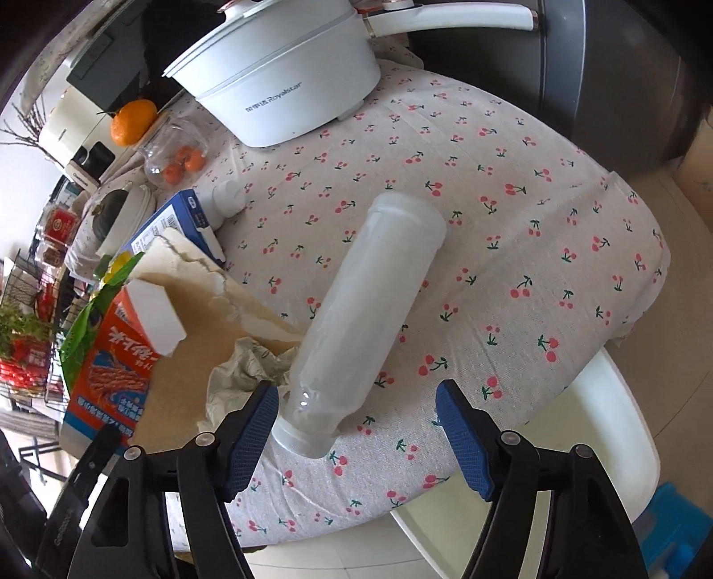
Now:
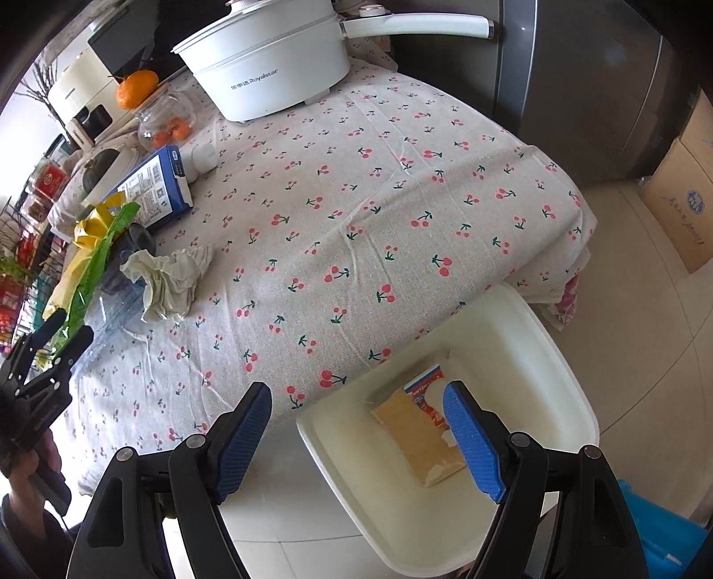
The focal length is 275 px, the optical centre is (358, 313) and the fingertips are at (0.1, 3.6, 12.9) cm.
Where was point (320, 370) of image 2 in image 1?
[423, 475]
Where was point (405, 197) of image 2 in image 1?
[501, 259]
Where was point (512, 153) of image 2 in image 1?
[597, 186]
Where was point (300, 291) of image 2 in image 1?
[390, 387]
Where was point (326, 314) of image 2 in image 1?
[426, 415]
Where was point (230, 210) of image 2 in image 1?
[275, 270]
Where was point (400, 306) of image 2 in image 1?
[508, 402]
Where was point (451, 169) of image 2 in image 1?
[546, 216]
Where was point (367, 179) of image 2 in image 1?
[448, 228]
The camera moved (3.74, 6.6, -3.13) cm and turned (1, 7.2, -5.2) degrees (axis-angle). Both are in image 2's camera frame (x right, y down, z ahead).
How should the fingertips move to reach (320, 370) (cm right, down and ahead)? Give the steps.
In image 1: (423, 475)
Lens distortion: too large to triangulate
Estimated depth ~ 17.5 cm
Right of the camera = (x - centre x) * depth / focal length = (320 - 358) * 17.5 / 275 = -2.4 cm
Down from the camera = (y - centre y) * depth / focal length = (370 - 313) * 17.5 / 275 = 3.6 cm
Offset = (right, down, depth) - fingertips = (-2.4, 3.6, 17.5) - (0.1, 3.6, 12.9) = (-2.5, 0.0, 4.6) cm
Would the fingertips close on that exact spot? no
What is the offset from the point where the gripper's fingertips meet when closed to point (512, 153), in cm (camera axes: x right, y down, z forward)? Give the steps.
In image 1: (597, 186)
Lens distortion: too large to triangulate
Estimated depth ~ 19.0 cm
Right of the camera ~ 14.1 cm
Down from the camera ~ -14.5 cm
Offset = (right, down, depth) - fingertips = (14.1, -14.5, 19.0) - (0.1, 3.6, 12.9) = (14.0, -18.1, 6.1) cm
Would the fingertips close on that exact spot? no
